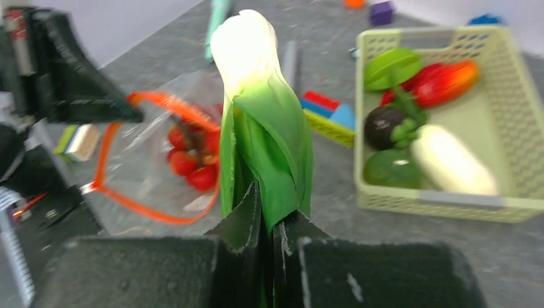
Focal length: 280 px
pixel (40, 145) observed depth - 54.9 centimetres
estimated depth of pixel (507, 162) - 37.6 centimetres
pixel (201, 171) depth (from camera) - 39.4 centimetres
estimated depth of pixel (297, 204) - 11.0 centimetres
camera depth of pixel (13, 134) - 41.4 centimetres
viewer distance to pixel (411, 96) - 43.7 centimetres
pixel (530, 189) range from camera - 33.4 centimetres
